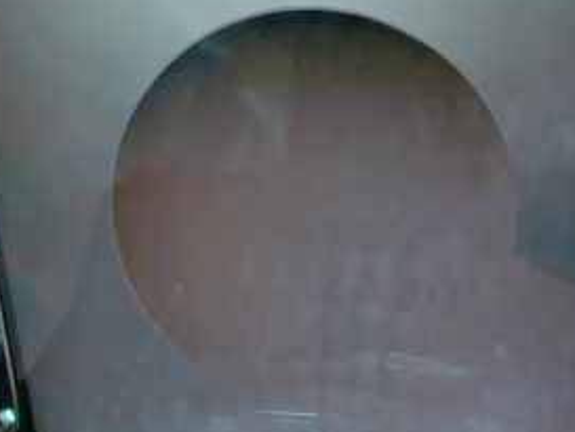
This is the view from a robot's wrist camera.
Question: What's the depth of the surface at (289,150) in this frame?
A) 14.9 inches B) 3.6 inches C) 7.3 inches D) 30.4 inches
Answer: B

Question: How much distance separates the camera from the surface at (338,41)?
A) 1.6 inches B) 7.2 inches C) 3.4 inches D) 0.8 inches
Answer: C

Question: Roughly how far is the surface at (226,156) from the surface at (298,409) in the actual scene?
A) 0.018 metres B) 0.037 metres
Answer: B

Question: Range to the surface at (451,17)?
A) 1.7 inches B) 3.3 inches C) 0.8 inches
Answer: B

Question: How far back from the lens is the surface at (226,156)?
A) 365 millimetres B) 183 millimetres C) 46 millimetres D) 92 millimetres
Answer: D

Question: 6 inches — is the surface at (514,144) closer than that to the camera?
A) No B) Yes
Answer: B

